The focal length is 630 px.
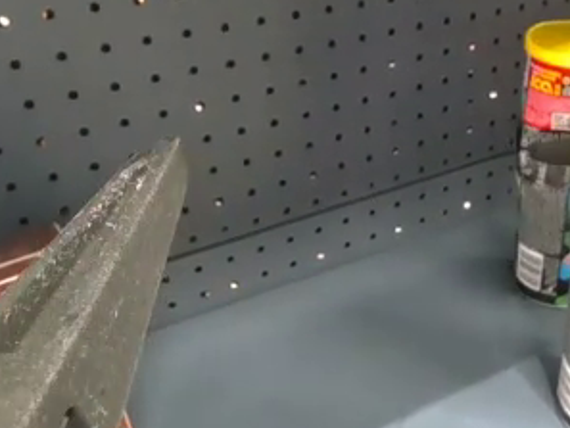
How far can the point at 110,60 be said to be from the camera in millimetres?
412

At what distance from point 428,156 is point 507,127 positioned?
8.5 cm

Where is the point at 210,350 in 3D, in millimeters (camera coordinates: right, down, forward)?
(-54, 102, 487)

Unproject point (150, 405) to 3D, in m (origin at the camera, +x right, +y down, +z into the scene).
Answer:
(-0.089, 0.131, 0.449)

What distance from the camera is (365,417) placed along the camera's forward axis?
0.407 m

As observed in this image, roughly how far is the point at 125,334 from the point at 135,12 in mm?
339

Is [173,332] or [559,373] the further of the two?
[173,332]

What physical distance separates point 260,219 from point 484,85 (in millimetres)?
226

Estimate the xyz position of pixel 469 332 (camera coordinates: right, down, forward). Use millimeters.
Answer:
(139, 89, 457)

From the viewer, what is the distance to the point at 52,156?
43.3 centimetres

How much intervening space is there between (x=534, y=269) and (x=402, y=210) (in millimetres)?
136

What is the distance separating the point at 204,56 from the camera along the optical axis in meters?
0.431

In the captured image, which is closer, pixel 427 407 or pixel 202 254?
pixel 427 407

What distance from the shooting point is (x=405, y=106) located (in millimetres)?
509

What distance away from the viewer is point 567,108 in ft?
1.267

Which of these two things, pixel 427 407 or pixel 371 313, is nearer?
pixel 427 407

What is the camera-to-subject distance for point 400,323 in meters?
0.479

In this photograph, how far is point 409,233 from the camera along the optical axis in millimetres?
570

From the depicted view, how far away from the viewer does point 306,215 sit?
52.9cm

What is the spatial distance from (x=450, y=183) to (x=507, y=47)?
0.432ft

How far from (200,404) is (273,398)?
5.0 centimetres
